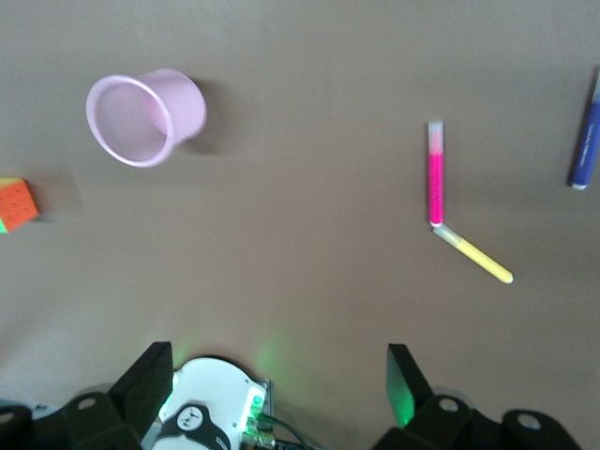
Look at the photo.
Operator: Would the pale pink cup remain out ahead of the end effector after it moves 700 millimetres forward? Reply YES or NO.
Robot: NO
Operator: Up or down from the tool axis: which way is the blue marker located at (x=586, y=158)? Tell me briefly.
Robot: Move the gripper up.
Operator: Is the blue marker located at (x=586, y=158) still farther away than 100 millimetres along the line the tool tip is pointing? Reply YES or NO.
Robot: YES
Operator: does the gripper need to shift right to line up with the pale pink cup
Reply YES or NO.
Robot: NO
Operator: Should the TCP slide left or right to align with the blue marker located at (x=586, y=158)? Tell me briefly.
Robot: I'd say right.
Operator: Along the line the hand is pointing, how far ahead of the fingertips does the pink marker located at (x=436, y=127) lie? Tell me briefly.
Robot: Around 258 millimetres to go.
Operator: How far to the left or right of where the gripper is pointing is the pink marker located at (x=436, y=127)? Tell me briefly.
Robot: Should be 160 millimetres right.
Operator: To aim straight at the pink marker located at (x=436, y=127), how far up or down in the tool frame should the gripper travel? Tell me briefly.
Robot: I'd say 155 millimetres up.
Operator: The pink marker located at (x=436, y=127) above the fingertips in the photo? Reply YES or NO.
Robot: YES.
